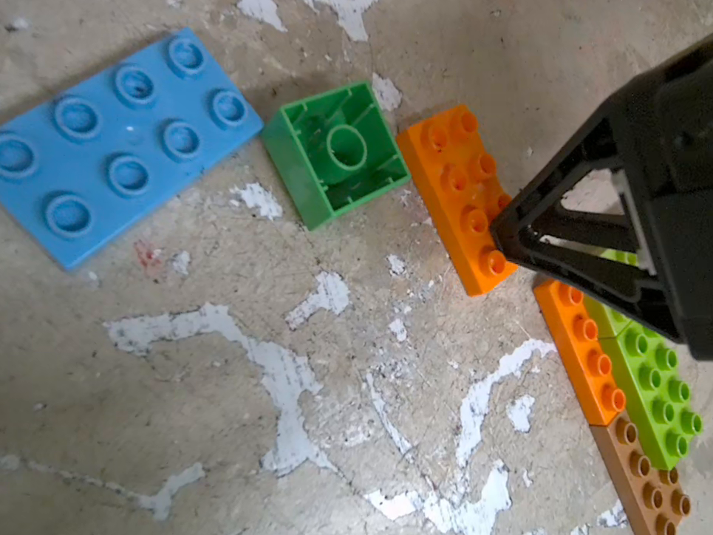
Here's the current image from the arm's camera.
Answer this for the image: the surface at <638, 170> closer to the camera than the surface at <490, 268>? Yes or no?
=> yes
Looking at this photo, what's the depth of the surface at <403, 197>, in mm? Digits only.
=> 184
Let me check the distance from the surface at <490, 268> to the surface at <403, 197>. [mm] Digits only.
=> 41
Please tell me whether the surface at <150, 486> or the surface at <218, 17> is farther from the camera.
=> surface at <218, 17>
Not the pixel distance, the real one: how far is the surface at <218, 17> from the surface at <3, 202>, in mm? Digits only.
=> 80
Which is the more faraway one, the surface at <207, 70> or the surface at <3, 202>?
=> surface at <207, 70>
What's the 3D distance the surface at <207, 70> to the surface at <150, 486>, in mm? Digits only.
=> 106
